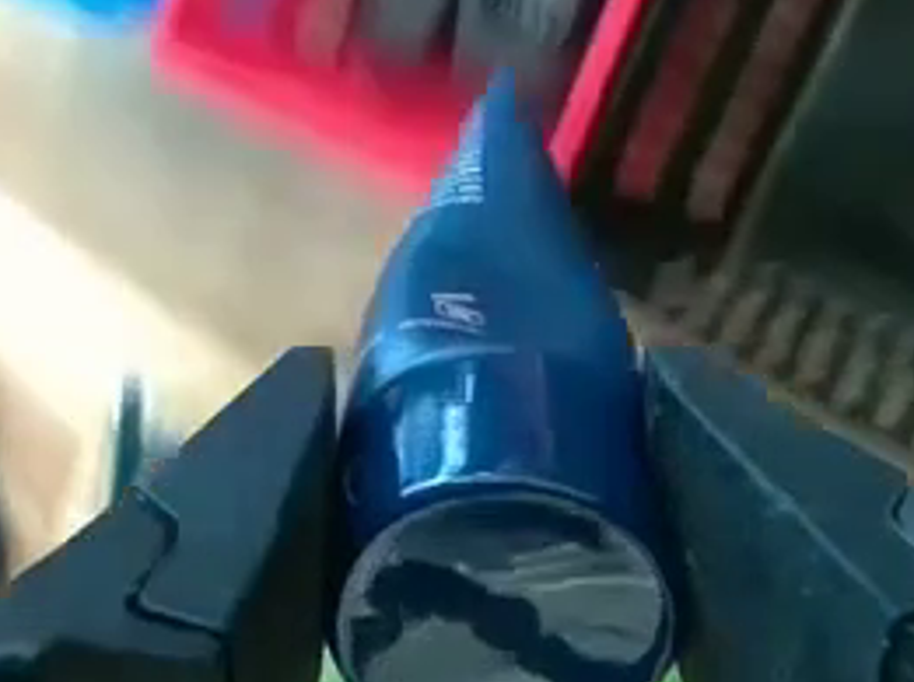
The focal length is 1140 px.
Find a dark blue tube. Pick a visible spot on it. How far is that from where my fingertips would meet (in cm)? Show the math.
Where the fingertips would meet: at (508, 416), depth ≈ 10.9 cm
Dark blue tube: at (509, 603), depth ≈ 8.5 cm
Ahead = object depth - fingertip depth = 8.5 - 10.9 = -2.4 cm
Right of the fingertips ≈ -0.2 cm
Down from the fingertips ≈ 1.0 cm
Distance = sqrt(ahead^2 + right^2 + down^2) = sqrt((-2.4)^2 + (-0.2)^2 + 1.0^2) = 2.6 cm
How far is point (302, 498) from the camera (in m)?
0.081
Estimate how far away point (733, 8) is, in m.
0.206
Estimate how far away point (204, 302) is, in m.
0.327
